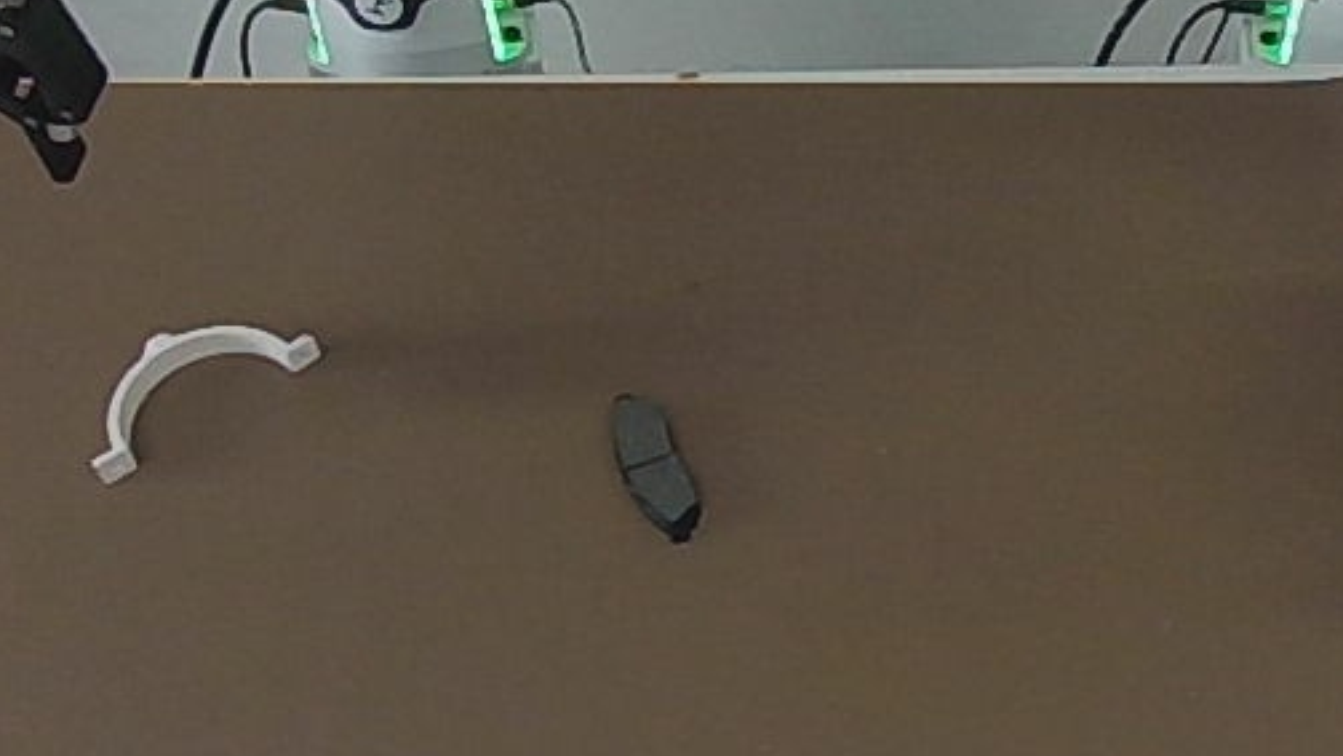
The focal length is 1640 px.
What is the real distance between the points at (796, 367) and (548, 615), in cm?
23.4
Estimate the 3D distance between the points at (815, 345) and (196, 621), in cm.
41.7
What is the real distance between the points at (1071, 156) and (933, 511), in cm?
32.7
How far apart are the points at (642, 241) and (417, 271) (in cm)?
15.5
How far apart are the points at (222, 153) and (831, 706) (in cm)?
62.6
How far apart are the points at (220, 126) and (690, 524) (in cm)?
50.3
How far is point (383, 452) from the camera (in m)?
1.043
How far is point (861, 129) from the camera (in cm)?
122.0
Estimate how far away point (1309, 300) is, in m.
1.133
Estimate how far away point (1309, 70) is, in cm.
139.0
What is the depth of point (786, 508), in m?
1.023
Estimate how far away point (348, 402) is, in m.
1.067
